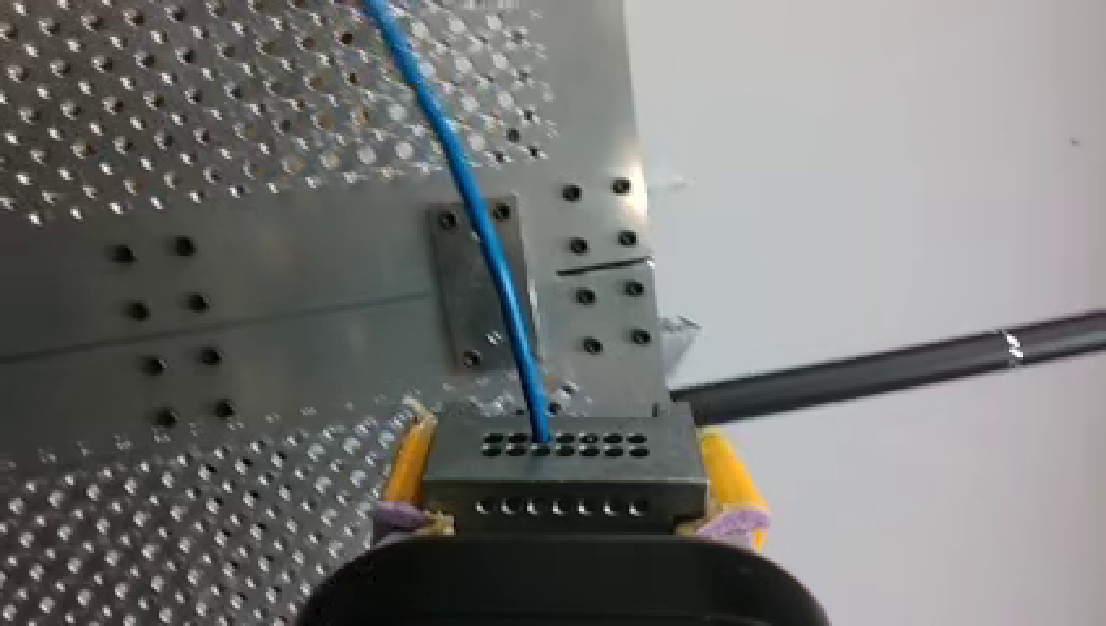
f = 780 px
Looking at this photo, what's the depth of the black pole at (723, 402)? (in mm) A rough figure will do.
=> 519 millimeters
